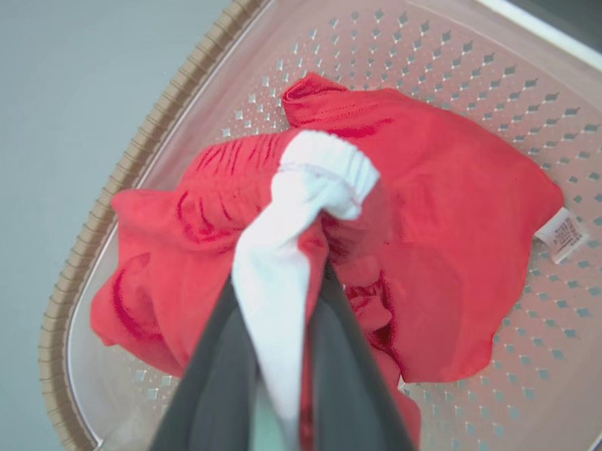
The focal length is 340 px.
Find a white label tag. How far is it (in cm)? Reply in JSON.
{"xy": [561, 234], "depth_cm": 22.6}
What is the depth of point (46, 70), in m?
0.366
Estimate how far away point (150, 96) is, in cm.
34.1
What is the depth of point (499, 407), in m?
0.203
